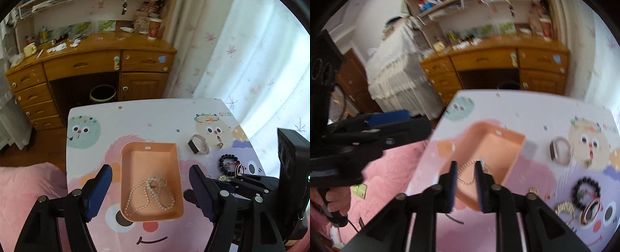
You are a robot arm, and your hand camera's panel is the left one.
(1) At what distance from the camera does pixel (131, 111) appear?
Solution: I'd say 41.3 centimeters.
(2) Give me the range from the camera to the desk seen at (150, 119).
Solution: Roughly 40.9 centimeters.
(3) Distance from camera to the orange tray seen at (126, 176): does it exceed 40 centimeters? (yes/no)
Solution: No
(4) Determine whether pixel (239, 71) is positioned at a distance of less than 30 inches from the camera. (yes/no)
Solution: Yes
